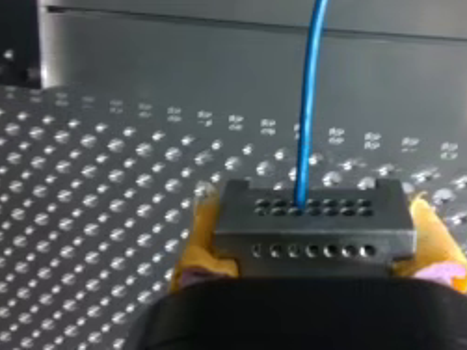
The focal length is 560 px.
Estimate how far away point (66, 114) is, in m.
0.36
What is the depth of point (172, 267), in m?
0.36
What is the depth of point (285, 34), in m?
0.30
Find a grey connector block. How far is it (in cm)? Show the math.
Location: (343, 237)
Opposite edges: (216, 229), (413, 227)
Size in the image = sqrt((413 - 216)**2 + (229 - 227)**2) = 197 px
Actual size ~ 4.2 cm
Depth = focal length * actual size / size in the image = 560 * 4.2 / 197 = 11.9 cm
